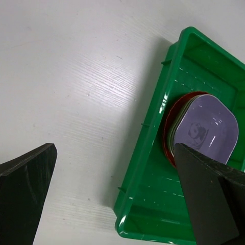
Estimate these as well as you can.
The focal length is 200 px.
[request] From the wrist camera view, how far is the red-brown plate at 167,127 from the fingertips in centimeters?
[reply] ~24.0cm
